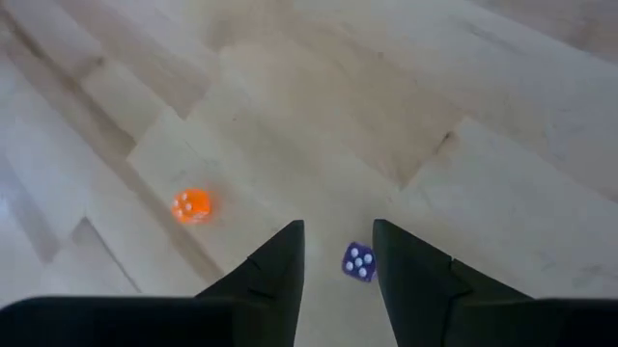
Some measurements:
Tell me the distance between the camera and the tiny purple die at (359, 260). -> 13.7 centimeters
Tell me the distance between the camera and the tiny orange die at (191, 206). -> 15.9 centimeters
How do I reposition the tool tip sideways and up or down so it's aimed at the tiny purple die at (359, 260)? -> Right 1.1 centimeters and down 2.6 centimeters
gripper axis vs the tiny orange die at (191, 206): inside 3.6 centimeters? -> Nope
